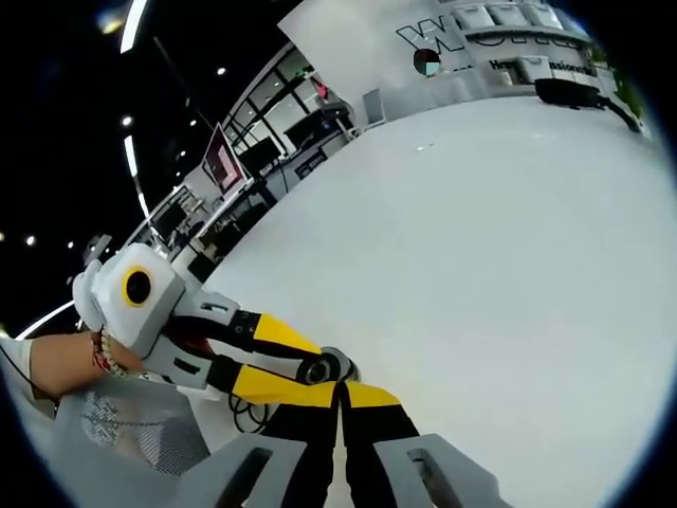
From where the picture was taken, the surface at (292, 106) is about 287.5 centimeters away.
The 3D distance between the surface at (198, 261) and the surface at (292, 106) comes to 294.1 centimeters.
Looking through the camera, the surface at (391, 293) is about 17.7 centimeters away.
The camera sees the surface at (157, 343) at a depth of 11.6 centimeters.
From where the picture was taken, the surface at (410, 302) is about 16.2 centimeters away.
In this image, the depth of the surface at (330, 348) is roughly 14.3 centimeters.
